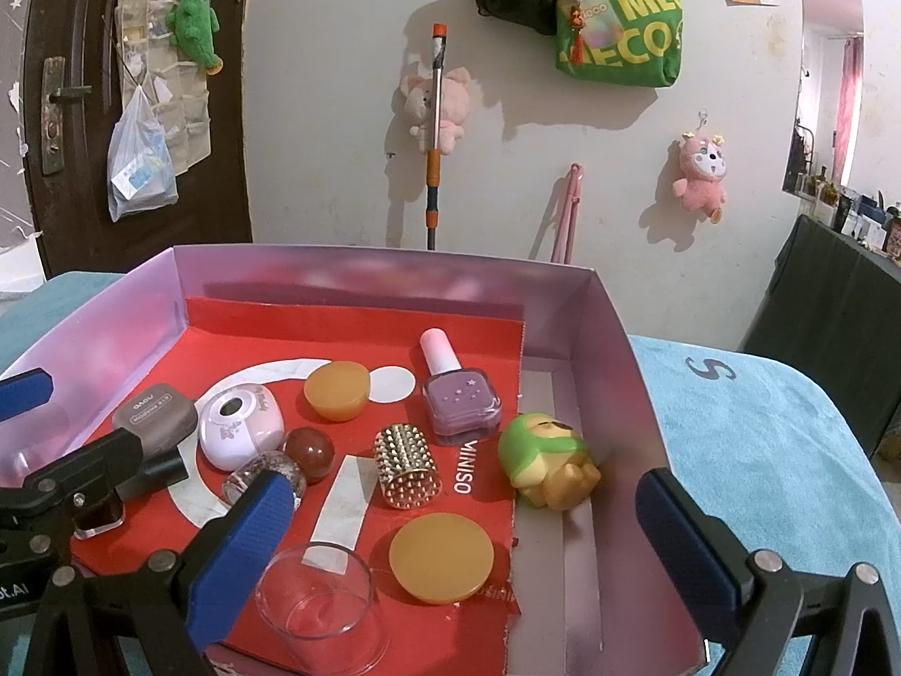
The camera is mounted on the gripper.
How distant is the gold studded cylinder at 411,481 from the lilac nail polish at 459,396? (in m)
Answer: The distance is about 0.057 meters.
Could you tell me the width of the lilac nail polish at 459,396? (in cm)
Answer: My estimate is 3.4 centimeters.
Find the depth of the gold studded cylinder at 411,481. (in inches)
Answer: About 6.5 inches from the camera.
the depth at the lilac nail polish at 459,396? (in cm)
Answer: Its depth is about 20.8 centimeters.
